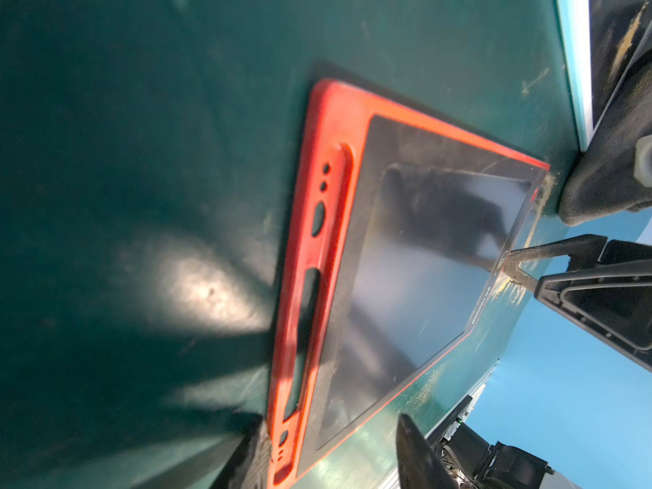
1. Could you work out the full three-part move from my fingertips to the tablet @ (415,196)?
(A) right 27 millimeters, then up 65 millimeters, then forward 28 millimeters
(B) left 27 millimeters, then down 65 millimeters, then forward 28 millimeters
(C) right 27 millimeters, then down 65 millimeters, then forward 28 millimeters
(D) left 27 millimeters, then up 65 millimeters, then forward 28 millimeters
A
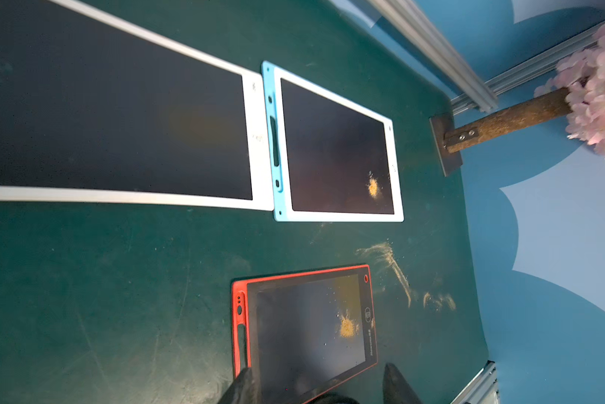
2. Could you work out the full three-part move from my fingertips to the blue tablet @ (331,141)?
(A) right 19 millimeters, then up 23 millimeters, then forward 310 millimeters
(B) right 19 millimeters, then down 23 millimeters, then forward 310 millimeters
A
